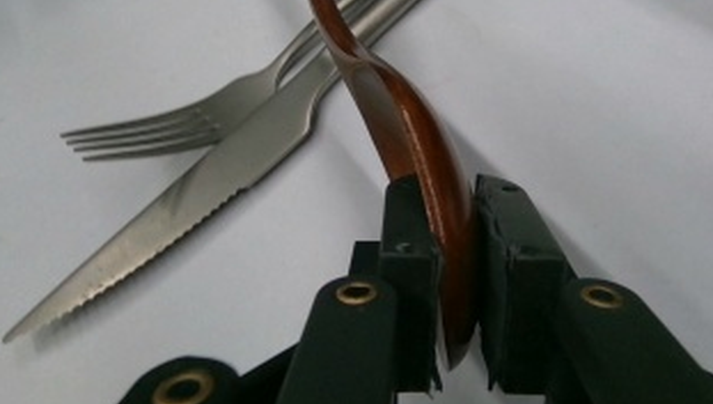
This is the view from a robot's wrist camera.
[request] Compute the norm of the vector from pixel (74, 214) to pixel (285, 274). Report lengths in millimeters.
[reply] 79 millimeters
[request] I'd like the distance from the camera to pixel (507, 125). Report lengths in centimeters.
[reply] 13.8 centimeters
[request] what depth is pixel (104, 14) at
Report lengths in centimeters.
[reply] 22.4 centimeters
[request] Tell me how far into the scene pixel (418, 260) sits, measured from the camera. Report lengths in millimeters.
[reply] 72 millimeters
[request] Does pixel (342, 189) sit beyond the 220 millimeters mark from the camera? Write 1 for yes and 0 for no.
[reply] 0
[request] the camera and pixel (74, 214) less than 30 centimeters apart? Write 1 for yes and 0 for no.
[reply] 1
